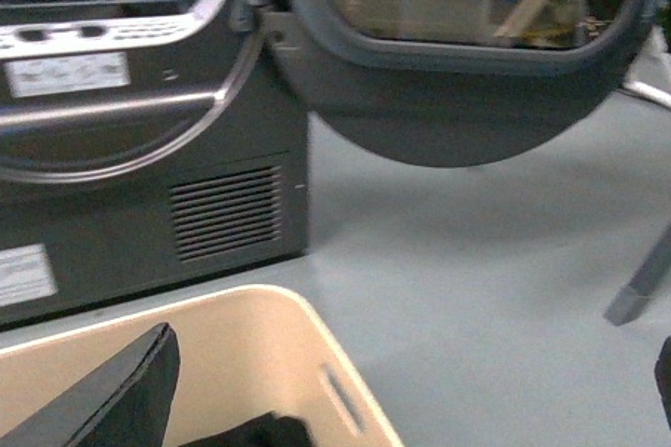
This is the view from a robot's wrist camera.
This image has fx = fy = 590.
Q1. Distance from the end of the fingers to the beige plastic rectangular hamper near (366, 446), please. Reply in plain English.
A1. Measured from the fingertips, the beige plastic rectangular hamper near (366, 446) is 15.5 inches away.

